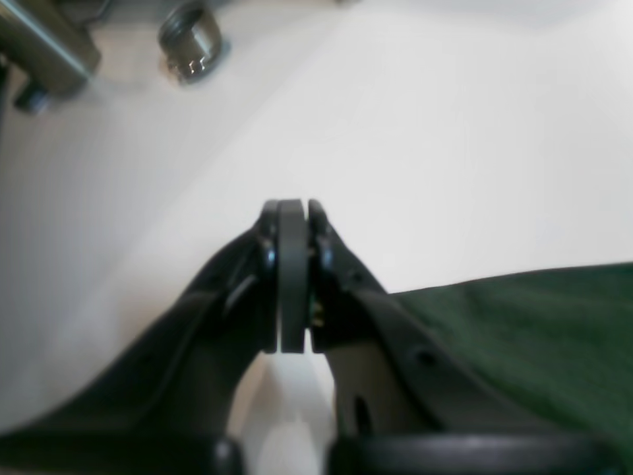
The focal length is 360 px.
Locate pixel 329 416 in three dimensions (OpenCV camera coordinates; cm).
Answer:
(0.6, 8.8, 17.6)

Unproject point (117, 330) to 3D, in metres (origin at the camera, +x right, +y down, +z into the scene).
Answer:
(-0.144, 0.067, 0.246)

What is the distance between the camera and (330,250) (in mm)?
96

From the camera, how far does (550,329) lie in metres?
0.16

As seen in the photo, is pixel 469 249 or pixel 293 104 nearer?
pixel 469 249

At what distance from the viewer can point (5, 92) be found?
0.52m

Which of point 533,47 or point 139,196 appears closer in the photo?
point 533,47

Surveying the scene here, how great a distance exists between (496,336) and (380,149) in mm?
123

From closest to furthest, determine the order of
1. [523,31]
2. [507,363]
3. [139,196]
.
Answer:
[507,363] < [523,31] < [139,196]

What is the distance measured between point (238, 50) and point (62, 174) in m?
0.23

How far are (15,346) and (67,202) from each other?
14.0 cm

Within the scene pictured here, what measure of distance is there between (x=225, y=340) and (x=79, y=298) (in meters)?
0.26

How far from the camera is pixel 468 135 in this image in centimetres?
20.6

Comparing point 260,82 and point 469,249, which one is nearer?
point 469,249

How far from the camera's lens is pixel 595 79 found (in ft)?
0.63

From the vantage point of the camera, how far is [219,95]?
1.026ft

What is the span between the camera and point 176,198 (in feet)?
0.92

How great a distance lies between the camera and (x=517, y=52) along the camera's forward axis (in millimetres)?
214

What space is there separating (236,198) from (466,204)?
151mm

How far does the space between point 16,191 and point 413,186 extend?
442 millimetres

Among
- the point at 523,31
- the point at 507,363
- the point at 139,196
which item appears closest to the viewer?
the point at 507,363

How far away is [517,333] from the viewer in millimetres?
161

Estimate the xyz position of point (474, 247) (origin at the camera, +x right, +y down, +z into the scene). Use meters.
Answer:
(0.078, 0.005, 0.184)
